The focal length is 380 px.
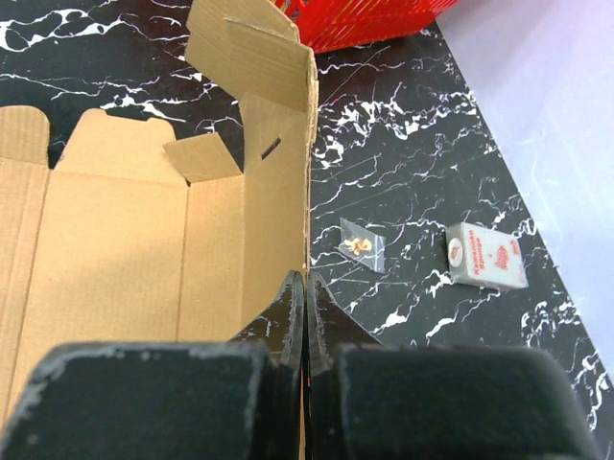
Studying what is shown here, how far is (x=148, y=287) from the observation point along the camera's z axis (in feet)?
0.816

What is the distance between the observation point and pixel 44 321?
0.732 feet

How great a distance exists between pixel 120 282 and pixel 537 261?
55.8 centimetres

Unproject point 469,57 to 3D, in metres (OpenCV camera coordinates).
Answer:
(0.245, -0.274, 0.575)

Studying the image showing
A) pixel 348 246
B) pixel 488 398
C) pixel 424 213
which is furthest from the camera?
pixel 424 213

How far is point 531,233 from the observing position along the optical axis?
56.8cm

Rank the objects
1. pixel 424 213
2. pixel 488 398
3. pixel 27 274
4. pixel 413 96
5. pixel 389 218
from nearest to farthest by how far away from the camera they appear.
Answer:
pixel 488 398, pixel 27 274, pixel 389 218, pixel 424 213, pixel 413 96

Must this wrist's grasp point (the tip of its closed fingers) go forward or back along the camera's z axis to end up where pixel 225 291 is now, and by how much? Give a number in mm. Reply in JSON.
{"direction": "forward", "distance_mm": 113}

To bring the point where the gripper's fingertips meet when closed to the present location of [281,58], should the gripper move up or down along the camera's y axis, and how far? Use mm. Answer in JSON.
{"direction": "up", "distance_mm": 95}

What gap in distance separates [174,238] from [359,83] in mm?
309

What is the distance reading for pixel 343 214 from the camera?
38.7cm

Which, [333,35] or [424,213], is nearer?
[333,35]

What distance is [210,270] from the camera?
26.4 centimetres

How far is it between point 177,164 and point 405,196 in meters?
0.269

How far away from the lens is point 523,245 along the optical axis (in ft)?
1.794

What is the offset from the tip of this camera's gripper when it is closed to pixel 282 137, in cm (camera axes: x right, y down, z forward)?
(-1.3, -6.9, 4.6)

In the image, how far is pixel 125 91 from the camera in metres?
0.304

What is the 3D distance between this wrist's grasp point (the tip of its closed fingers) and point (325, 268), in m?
0.209

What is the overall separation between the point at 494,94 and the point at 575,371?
1.382ft

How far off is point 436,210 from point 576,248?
0.259m

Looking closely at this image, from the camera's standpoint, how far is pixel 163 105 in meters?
0.318

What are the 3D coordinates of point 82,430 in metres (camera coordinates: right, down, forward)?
(-0.018, 0.016, 0.029)

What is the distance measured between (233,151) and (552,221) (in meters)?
0.493

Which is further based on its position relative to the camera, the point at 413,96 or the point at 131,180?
the point at 413,96

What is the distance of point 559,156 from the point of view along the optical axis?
0.527 meters

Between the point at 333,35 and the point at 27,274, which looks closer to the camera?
the point at 27,274

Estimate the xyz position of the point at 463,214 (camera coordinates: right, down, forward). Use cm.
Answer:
(20.1, -2.6, 49.2)
